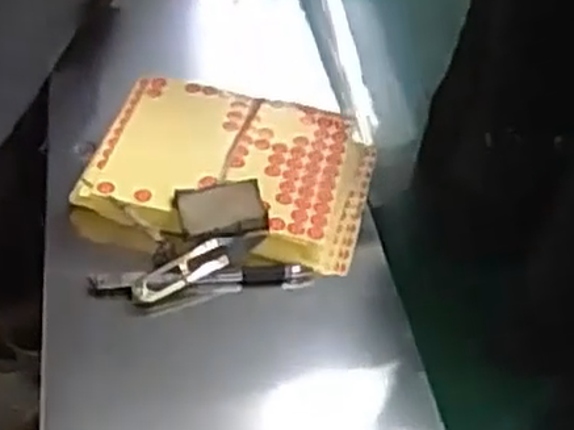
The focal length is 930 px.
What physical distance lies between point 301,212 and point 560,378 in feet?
0.684

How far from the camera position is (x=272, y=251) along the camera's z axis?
650mm

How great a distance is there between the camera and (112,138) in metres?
0.691

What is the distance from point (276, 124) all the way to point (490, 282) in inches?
8.08

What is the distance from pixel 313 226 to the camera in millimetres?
671

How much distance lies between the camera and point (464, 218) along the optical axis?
68.9cm

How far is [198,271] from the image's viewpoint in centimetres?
62.0

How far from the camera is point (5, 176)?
36.20 inches

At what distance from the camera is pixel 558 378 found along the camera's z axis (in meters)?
0.578

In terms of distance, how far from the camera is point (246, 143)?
72.0 cm

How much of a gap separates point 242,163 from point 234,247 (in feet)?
0.254

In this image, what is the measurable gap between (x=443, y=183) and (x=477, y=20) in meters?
0.144

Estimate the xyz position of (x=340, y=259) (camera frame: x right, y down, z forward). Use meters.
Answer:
(0.038, 0.033, 0.678)

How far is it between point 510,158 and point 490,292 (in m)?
0.106

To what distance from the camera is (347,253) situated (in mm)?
686

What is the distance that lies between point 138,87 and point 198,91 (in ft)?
0.160

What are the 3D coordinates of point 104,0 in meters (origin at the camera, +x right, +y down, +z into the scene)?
(-0.162, -0.190, 0.823)

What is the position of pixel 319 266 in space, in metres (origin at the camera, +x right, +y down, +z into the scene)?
(0.023, 0.036, 0.657)
